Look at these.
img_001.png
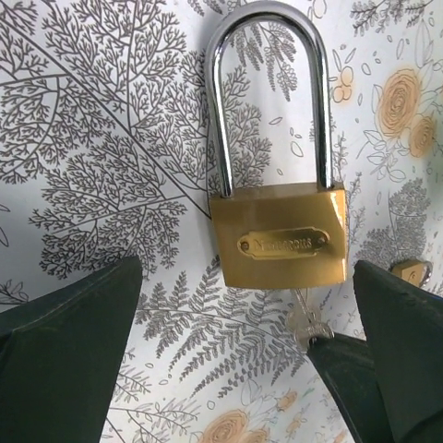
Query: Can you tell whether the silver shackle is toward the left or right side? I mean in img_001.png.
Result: Right.
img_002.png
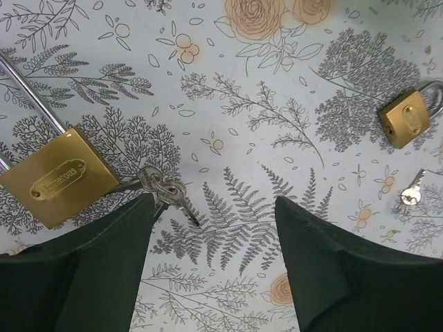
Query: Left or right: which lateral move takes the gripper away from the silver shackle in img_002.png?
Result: Right.
